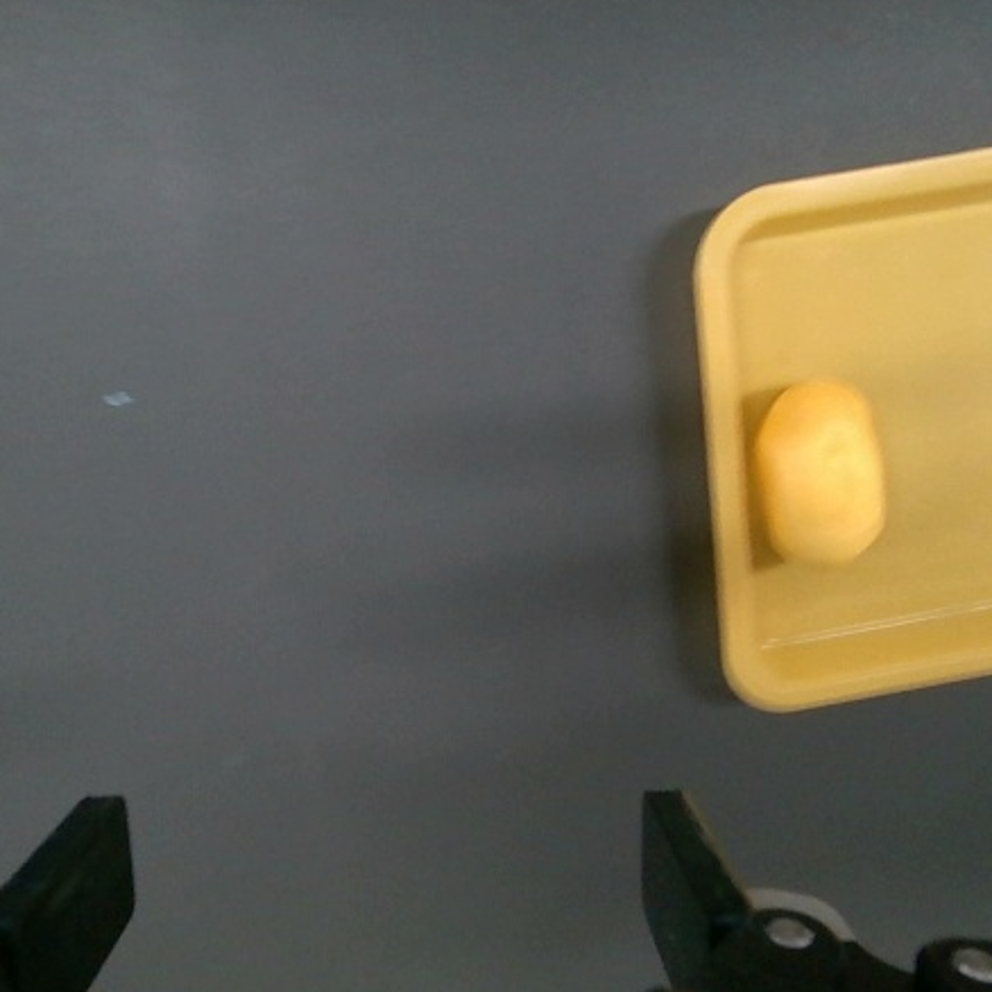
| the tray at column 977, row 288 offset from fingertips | 27.5 cm to the right, then 15.3 cm up, then 28.4 cm forward |
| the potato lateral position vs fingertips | 18.0 cm to the right |
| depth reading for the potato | 40.0 cm |
